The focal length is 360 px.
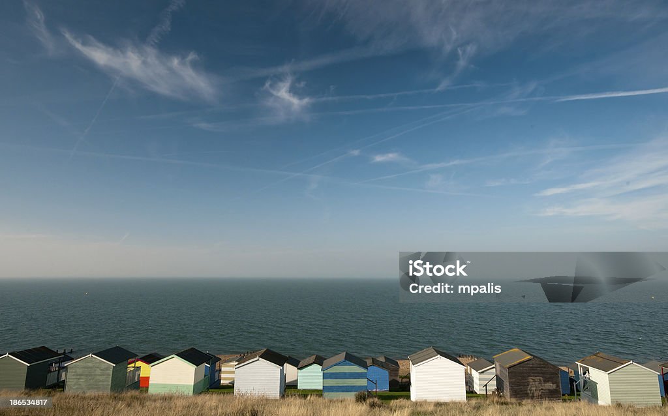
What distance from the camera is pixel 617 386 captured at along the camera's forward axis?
94.0 feet

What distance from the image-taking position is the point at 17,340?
7250cm

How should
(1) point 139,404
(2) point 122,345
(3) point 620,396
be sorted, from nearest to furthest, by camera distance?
(1) point 139,404 < (3) point 620,396 < (2) point 122,345

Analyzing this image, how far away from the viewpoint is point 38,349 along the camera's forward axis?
33.0 m

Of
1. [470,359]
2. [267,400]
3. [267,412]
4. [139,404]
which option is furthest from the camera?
[470,359]

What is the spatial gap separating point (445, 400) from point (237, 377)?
1812cm

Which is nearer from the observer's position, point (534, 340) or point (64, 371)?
point (64, 371)

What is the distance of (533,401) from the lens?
2953 centimetres

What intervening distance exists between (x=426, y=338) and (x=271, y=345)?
3283 cm

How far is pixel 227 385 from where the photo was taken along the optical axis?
38.1 meters

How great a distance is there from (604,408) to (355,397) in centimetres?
1674

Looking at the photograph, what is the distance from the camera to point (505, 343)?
69.6m

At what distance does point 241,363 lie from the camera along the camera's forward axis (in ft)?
102

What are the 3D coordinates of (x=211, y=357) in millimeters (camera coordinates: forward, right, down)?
(35719, -12242, 14985)

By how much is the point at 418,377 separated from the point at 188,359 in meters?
20.5

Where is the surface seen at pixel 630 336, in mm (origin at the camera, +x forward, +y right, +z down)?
(75125, 62415, 27122)

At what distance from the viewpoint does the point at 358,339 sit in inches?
2859

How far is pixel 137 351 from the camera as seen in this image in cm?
6450

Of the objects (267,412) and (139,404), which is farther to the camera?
(139,404)

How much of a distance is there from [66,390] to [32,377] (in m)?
3.67

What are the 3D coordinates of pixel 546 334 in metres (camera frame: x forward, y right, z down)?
(79.25, 47.15, 28.18)

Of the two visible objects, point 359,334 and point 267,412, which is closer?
point 267,412

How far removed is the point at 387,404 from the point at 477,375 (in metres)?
13.8
